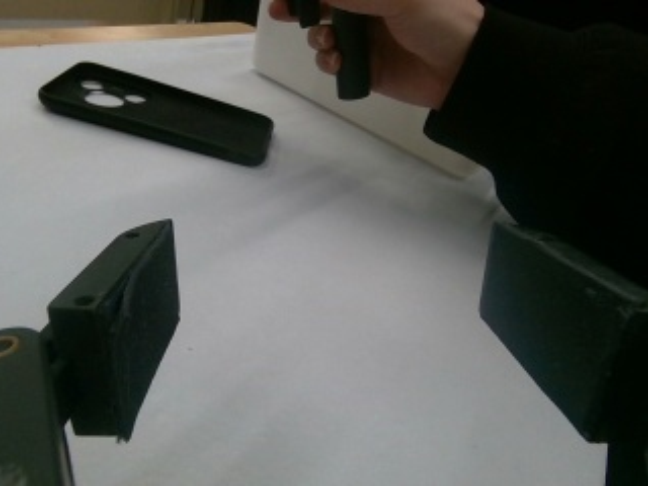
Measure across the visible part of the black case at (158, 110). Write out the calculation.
Physical span ≈ 16.8 cm
Opposite edges: (50, 81), (267, 141)
Span in the image = √((267 − 50)² + (141 − 81)²) = 225 px
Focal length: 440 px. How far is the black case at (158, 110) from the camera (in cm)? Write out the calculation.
Depth = focal length × physical span / span in the image = 440 × 16.8 / 225 = 32.9 cm
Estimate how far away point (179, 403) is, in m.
0.169
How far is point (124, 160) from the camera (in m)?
0.287
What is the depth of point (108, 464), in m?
0.146
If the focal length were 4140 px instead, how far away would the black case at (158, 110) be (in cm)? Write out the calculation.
Depth = focal length × physical span / span in the image = 4140 × 16.8 / 225 = 309.1 cm
